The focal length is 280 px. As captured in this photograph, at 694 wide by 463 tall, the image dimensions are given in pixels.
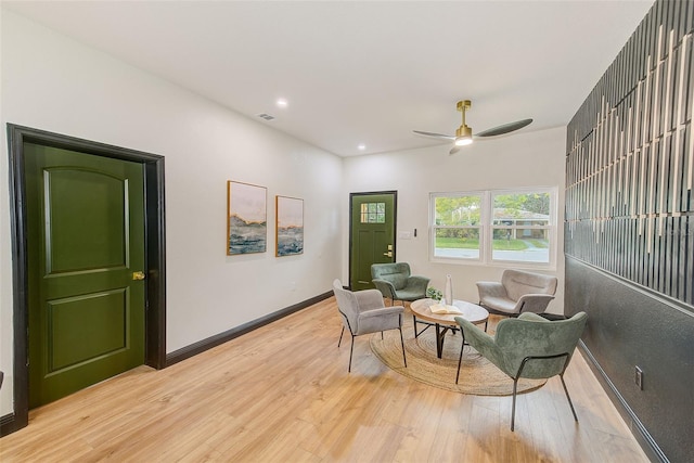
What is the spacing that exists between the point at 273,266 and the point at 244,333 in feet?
3.40

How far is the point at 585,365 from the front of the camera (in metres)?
3.01

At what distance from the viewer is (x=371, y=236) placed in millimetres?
5812

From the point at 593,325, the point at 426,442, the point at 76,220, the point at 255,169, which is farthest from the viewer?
the point at 255,169

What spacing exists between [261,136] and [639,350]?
4503 mm

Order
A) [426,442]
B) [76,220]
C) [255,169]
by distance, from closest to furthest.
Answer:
[426,442] → [76,220] → [255,169]

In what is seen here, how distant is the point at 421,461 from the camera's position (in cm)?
178

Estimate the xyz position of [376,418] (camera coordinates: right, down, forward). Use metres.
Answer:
(0.23, 1.45, 2.19)

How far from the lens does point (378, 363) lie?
9.97 ft

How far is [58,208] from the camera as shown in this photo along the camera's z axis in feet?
7.55

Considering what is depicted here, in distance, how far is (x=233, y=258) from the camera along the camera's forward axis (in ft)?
12.1

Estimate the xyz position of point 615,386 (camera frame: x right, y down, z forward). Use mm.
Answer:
(2244, 1296, 2346)

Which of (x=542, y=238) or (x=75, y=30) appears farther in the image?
(x=542, y=238)

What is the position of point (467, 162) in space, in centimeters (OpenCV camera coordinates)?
(209, -120, 484)

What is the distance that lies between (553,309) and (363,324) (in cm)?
323

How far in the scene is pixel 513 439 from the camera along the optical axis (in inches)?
77.6

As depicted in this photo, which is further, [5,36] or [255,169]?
[255,169]

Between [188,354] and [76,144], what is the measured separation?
2261 millimetres

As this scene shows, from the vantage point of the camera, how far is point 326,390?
2.54m

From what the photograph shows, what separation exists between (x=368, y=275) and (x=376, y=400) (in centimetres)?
349

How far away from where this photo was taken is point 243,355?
3209 millimetres

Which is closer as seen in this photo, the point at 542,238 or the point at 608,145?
the point at 608,145

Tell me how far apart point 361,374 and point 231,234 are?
229 centimetres
